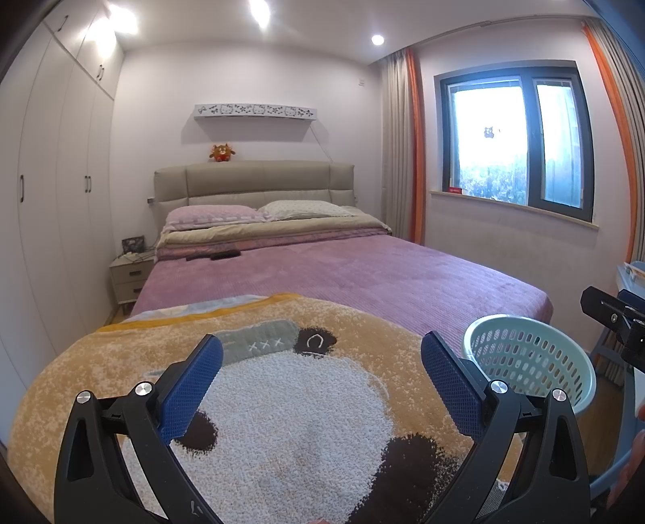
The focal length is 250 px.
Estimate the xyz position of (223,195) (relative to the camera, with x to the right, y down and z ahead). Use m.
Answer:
(-0.829, -0.602, 1.894)

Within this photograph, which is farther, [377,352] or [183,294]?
[183,294]

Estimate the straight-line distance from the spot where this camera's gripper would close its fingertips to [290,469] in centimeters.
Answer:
12.6

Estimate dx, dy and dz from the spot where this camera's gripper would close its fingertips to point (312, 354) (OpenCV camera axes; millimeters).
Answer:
(-13, 68, 152)

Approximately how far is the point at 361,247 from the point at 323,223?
0.375 m

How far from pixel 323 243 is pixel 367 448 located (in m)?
1.507

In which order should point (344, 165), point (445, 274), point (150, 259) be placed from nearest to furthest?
point (445, 274) < point (150, 259) < point (344, 165)

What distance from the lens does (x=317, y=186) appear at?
2274 mm

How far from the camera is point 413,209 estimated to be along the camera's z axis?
2337 millimetres

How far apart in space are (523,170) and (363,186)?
5.614ft

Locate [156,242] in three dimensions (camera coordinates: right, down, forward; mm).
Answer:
(-1524, -226, 1894)

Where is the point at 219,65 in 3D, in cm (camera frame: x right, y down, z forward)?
(-98.8, -191.2, 160.7)

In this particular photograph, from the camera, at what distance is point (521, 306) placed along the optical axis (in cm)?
75.6

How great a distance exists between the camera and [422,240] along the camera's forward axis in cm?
235.8

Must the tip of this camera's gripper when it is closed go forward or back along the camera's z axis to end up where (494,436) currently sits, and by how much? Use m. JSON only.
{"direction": "back", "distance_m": 0.089}

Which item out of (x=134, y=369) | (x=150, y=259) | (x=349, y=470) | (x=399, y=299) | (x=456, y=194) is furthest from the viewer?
(x=456, y=194)

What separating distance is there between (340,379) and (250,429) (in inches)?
4.24

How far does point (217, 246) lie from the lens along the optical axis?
140.4 centimetres

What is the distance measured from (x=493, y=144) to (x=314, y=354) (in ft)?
7.478

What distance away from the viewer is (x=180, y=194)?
5.709 ft

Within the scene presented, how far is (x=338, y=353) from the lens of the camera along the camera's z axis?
11.17 inches

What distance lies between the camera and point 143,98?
1.413 m

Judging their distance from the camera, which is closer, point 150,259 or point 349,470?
point 349,470

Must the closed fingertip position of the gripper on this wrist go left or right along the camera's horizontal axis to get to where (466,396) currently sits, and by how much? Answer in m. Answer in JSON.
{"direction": "right", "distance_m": 0.049}

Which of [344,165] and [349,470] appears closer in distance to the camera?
[349,470]

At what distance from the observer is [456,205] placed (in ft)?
6.449

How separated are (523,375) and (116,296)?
2.415 metres
